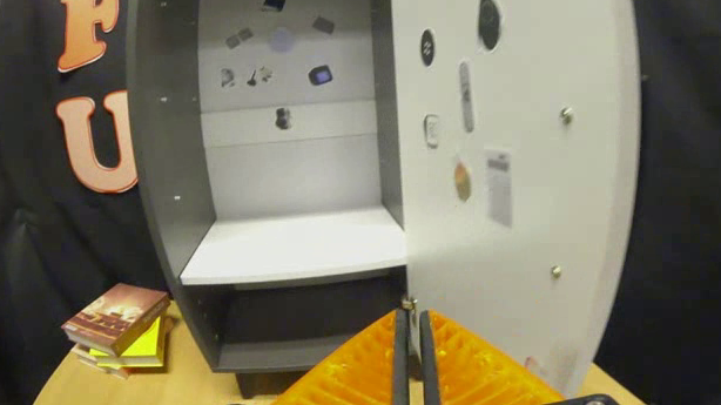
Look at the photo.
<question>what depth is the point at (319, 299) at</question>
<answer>24.0 cm</answer>
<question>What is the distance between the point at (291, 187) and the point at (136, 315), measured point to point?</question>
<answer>15.1 cm</answer>
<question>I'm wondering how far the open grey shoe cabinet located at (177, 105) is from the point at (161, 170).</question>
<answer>4.7 cm</answer>
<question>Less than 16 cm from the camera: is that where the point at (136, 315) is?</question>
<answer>no</answer>
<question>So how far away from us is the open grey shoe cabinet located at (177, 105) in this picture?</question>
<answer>17.4 cm</answer>
